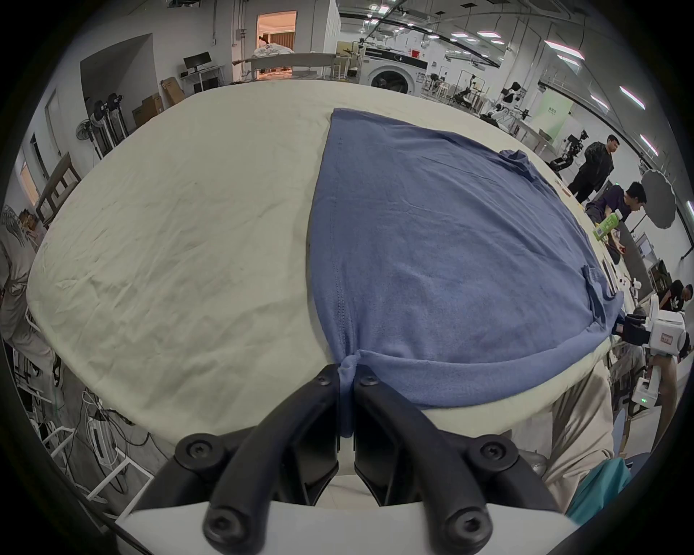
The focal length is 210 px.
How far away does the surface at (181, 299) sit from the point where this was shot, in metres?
0.126 metres
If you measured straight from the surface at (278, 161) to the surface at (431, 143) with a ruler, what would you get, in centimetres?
26.9 centimetres
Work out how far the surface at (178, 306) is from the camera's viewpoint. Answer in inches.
4.9 inches
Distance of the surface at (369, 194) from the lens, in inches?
8.3 inches
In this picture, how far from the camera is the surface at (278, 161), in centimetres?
21.1 centimetres
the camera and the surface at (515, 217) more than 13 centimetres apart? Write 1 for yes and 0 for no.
1
